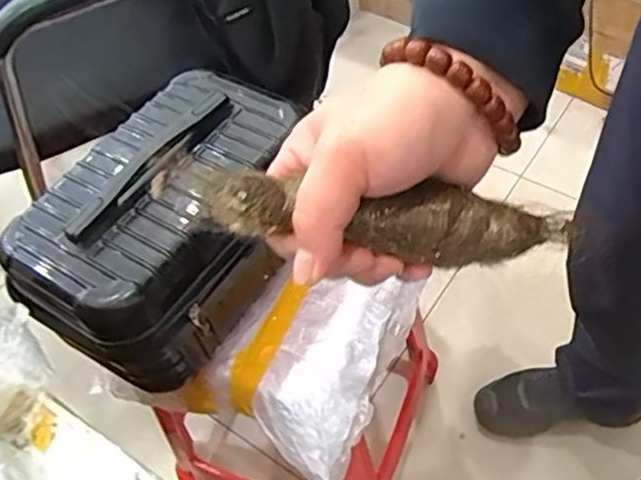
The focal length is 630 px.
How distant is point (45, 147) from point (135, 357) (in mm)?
593

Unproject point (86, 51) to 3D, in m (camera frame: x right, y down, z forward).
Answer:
(-0.356, -0.290, 0.998)

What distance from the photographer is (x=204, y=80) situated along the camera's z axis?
73.7 centimetres

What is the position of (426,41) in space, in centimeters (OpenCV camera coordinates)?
(4.9, -9.1, 28.4)

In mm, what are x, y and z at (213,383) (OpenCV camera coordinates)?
(-120, 164, 746)

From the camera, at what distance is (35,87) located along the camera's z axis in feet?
3.227

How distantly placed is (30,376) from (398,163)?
0.259 meters

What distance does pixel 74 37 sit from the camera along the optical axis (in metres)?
0.966

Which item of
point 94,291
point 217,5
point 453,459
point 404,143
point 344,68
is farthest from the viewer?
point 344,68

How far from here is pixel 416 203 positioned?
0.301 m

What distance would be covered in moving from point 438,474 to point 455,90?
3.118ft

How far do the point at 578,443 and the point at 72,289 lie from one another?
903 mm

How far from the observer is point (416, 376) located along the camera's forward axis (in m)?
1.097

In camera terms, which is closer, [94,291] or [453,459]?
[94,291]

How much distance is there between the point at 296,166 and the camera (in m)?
0.317

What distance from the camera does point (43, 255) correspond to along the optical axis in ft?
2.057

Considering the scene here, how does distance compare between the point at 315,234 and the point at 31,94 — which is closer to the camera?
the point at 315,234

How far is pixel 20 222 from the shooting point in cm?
65.7

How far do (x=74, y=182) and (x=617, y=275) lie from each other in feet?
1.921

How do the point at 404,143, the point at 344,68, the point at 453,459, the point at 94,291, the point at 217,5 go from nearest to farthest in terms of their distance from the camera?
the point at 404,143
the point at 94,291
the point at 217,5
the point at 453,459
the point at 344,68

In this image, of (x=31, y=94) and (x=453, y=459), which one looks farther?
(x=453, y=459)

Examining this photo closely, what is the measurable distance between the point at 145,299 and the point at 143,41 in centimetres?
60.7

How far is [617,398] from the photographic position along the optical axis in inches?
38.06
